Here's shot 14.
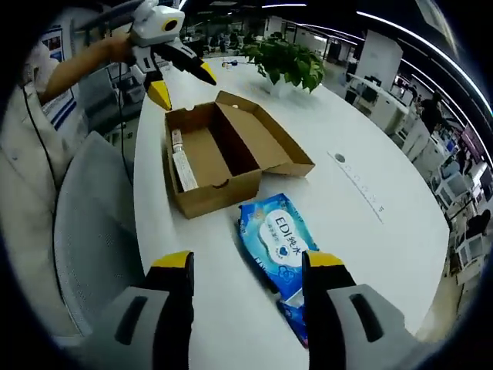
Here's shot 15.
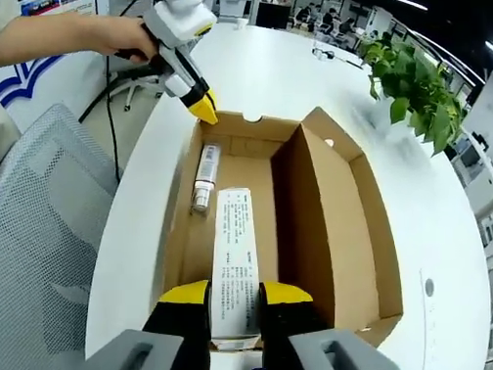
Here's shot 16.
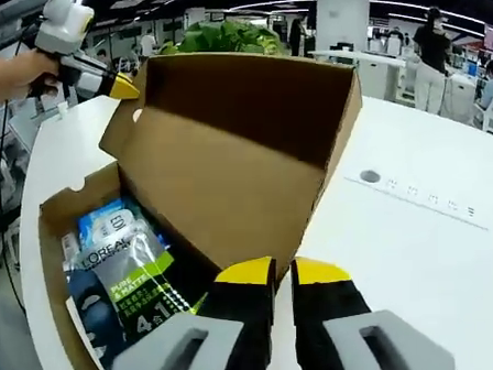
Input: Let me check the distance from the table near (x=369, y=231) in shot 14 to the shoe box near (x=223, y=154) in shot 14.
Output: Best guess: 435mm.
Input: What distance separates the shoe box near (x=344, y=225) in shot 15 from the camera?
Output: The camera is 233mm from the shoe box near (x=344, y=225) in shot 15.
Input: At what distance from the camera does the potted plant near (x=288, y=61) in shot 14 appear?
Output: 517mm from the camera.
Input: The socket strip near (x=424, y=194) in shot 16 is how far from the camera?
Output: Looks like 319mm.
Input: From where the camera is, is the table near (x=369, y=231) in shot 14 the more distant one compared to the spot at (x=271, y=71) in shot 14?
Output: nope
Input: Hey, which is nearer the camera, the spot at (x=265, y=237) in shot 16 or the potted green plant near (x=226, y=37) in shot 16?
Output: The spot at (x=265, y=237) in shot 16 is closest.
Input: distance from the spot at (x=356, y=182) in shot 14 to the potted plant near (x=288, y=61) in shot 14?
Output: Just about 529mm.
